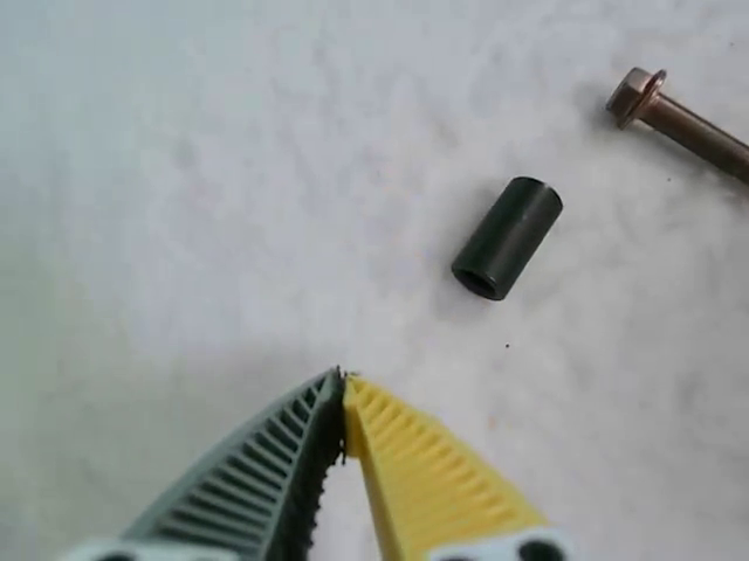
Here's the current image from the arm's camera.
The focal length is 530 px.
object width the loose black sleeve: 1.8 cm.
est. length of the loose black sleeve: 3.9 cm.
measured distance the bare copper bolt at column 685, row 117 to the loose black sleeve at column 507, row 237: 7.7 cm.
